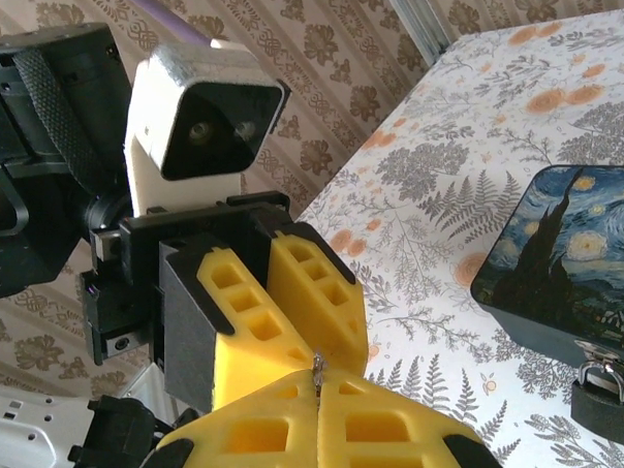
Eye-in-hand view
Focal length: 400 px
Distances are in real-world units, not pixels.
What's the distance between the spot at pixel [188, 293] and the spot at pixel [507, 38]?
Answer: 26.5 in
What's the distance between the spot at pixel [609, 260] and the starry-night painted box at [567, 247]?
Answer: 1.0 in
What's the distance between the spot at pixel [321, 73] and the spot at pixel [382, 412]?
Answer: 28.7 in
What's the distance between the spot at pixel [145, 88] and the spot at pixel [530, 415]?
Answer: 12.5 in
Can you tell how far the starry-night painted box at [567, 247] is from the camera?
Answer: 10.4 in
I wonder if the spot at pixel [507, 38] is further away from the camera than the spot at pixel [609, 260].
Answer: yep
